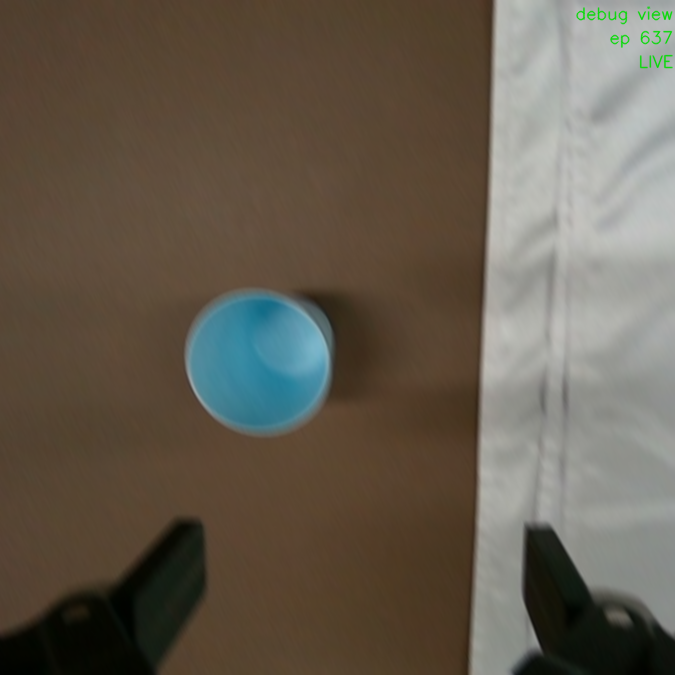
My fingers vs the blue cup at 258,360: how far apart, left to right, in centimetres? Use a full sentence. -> The left/right displacement of the blue cup at 258,360 relative to the tool tip is 8 centimeters left.
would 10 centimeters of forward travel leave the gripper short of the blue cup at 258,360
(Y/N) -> Y
